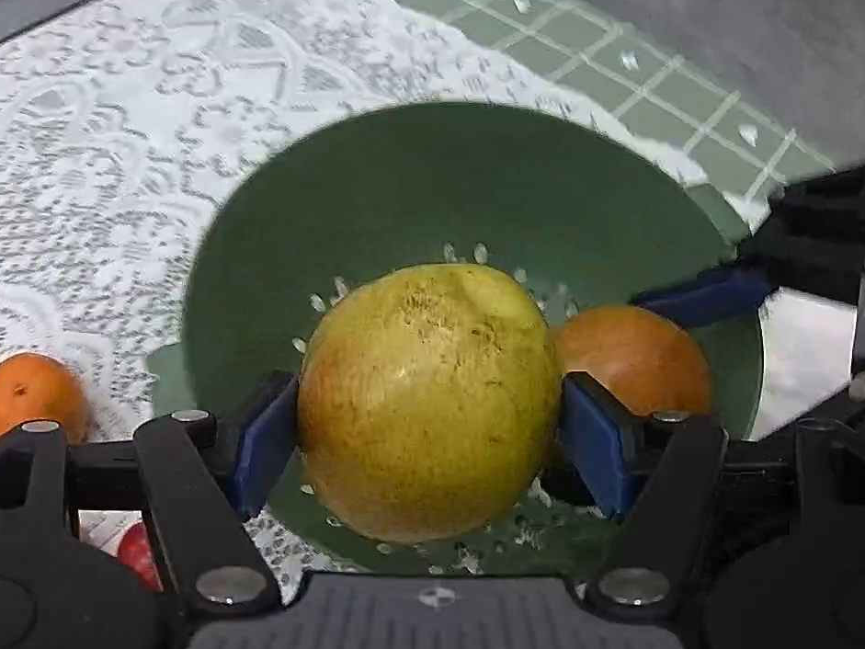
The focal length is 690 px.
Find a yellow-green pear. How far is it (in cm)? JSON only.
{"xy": [429, 401], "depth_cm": 12.4}
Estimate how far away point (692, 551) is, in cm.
6.6
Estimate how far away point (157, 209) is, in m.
0.34
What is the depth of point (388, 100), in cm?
41.5
